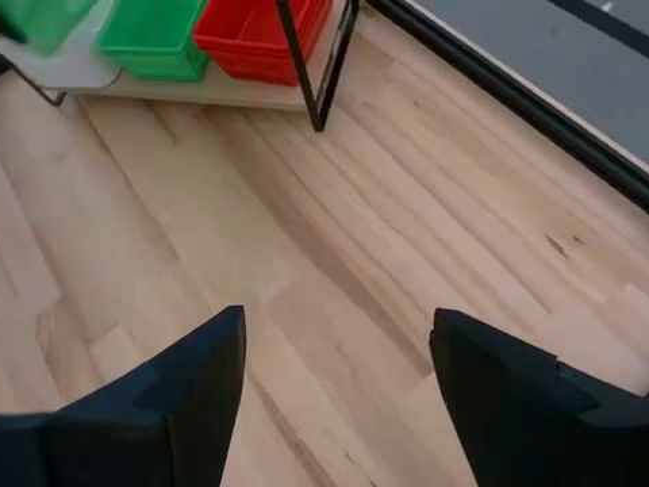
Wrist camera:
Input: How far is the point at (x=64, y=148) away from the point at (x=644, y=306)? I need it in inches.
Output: About 26.9 inches apart.
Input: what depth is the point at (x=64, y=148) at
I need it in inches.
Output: Its depth is about 22.7 inches.
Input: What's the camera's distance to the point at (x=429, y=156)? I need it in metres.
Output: Somewhere near 0.481 metres.
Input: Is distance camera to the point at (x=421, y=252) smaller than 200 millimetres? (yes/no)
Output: No
